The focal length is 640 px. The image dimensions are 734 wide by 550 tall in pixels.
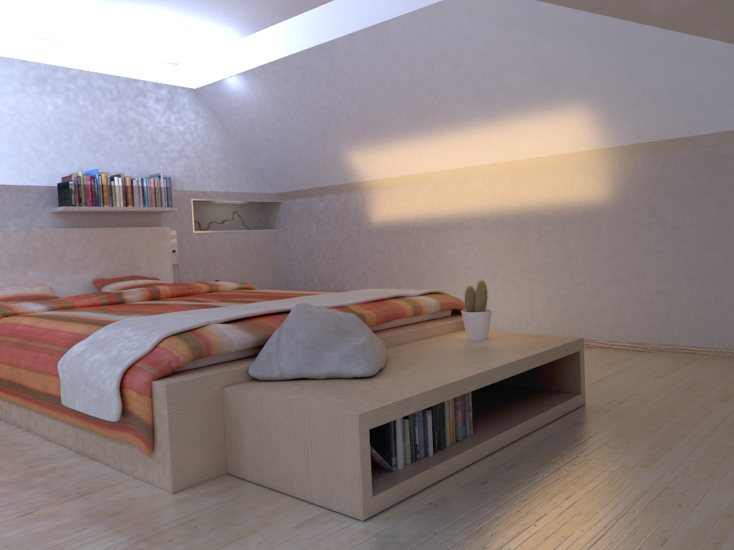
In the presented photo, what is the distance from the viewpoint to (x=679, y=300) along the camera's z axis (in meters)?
3.90

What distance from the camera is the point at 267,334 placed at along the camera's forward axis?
8.00 ft

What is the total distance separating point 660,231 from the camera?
3.94 meters

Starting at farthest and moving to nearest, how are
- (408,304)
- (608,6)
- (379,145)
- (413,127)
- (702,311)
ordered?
(379,145) > (413,127) > (702,311) > (608,6) > (408,304)

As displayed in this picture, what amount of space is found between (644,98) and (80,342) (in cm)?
325

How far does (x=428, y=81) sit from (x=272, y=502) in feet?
10.5

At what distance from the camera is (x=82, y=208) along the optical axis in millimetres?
4634

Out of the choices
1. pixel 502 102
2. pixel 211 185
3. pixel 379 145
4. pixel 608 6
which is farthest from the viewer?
pixel 211 185

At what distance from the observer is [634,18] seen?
3362 millimetres

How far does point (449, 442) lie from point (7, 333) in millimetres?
2196

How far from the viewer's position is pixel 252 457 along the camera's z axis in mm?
2107

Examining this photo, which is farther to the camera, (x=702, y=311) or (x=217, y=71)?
(x=217, y=71)

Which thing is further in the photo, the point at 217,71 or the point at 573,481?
the point at 217,71

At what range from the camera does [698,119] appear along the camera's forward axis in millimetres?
3622

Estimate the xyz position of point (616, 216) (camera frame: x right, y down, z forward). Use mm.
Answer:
(1613, -378, 4117)

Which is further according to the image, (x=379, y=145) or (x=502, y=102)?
(x=379, y=145)

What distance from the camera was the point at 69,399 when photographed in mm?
2368

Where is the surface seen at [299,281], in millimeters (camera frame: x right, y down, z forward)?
(-656, 60, 6219)

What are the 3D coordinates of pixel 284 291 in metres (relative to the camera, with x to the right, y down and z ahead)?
(-0.53, 0.10, 4.10)

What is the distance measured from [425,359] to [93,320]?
58.8 inches

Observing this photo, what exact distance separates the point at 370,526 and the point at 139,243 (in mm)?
3931

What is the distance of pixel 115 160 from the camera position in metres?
5.05

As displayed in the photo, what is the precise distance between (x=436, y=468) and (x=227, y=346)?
86cm
